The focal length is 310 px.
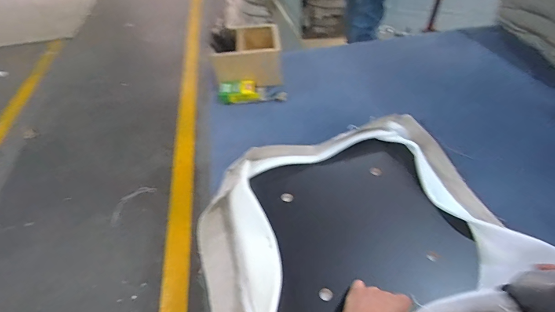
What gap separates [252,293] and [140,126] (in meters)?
2.021

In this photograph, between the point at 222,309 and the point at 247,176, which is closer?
the point at 222,309

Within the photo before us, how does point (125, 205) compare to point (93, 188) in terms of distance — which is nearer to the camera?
point (125, 205)

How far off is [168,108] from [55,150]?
786 millimetres

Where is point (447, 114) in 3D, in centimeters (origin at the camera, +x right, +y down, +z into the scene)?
(72.7, -17.8, 131.3)

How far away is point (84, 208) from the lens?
173.8 cm

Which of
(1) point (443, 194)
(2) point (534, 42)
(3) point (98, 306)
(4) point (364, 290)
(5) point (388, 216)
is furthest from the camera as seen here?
(3) point (98, 306)

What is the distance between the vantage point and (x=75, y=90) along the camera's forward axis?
7.637 ft

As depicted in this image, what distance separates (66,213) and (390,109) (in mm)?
1769

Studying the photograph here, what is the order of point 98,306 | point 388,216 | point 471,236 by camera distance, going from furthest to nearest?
point 98,306 → point 388,216 → point 471,236

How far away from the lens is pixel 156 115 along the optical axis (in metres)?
2.380

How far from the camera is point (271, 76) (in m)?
1.045

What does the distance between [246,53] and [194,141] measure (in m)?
1.166

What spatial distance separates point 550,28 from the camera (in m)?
0.969

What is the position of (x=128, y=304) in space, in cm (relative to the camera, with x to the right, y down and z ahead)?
(-66.3, 66.2, 139.2)

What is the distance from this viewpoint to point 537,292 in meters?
0.366

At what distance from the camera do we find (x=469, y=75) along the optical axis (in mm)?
1119

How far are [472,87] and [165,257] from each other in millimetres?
1524

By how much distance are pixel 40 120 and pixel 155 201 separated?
1.289 metres

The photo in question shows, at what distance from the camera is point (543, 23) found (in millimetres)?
995

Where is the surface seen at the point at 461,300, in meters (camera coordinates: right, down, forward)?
(0.292, 0.230, 0.485)

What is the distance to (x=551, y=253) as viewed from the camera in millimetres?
535

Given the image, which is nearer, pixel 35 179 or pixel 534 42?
pixel 534 42
